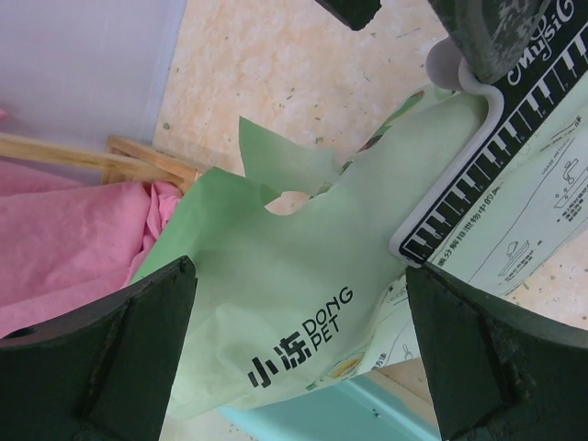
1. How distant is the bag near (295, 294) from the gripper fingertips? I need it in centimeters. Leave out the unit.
1.5
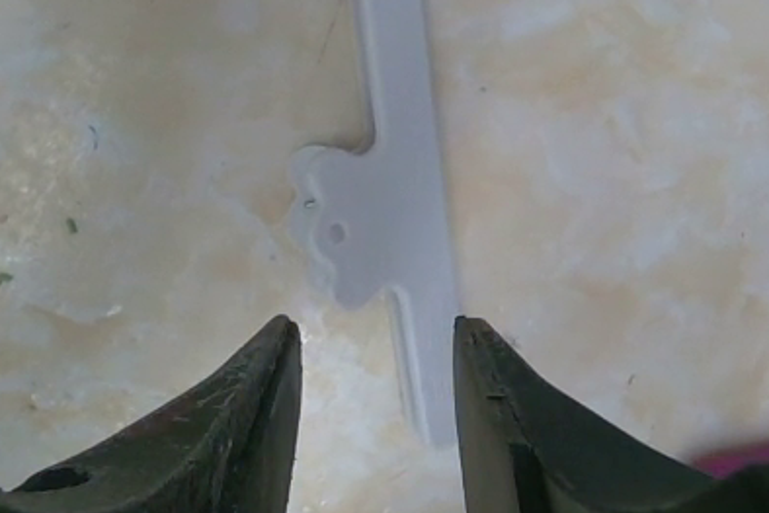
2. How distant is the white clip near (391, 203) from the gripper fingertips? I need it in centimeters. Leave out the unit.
7.8
